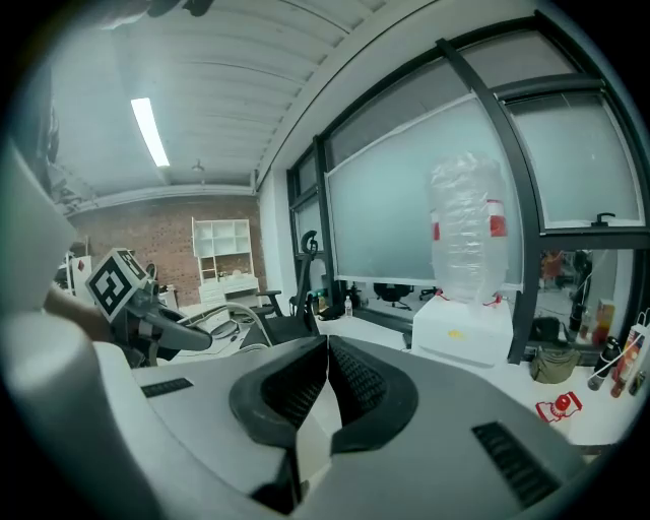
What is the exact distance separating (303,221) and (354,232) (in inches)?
41.76

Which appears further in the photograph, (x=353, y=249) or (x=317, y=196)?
(x=317, y=196)

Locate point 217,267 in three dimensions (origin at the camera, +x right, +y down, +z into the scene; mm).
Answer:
(-2121, 134, 2550)

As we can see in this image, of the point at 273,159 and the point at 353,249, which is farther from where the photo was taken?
the point at 273,159

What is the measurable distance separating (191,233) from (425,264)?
3634 mm

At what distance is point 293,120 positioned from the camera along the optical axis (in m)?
1.460

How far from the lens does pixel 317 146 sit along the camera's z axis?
5.441 ft

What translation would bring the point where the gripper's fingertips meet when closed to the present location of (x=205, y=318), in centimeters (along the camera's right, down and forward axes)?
(-18.8, 3.8, 8.9)

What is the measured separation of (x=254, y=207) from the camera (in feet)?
9.982

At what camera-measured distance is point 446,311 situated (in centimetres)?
41.0

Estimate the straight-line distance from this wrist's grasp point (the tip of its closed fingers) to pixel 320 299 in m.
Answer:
1.698

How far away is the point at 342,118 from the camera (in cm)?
133.7

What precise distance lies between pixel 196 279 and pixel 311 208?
2.559 m

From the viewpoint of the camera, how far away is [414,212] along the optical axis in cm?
100.2

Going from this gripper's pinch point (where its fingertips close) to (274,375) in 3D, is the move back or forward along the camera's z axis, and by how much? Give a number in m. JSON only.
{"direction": "back", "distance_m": 0.050}

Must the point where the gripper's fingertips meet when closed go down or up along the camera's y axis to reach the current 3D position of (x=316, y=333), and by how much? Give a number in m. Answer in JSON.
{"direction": "down", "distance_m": 0.507}

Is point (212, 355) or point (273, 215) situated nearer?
point (212, 355)

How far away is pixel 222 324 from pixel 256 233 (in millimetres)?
1898

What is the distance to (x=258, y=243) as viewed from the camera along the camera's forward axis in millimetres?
3075

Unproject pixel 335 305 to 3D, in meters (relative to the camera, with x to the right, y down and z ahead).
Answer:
(0.073, 0.498, 1.669)

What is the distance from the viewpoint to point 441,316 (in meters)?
0.396

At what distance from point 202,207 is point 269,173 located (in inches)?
60.57

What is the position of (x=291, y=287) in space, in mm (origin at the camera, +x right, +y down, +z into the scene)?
(-607, 448, 2445)

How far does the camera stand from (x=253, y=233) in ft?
9.912

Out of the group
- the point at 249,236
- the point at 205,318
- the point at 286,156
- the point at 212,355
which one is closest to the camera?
the point at 205,318

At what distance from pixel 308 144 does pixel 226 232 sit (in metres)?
2.124

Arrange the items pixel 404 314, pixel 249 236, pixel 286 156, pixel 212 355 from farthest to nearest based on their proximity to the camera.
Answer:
pixel 249 236, pixel 286 156, pixel 212 355, pixel 404 314
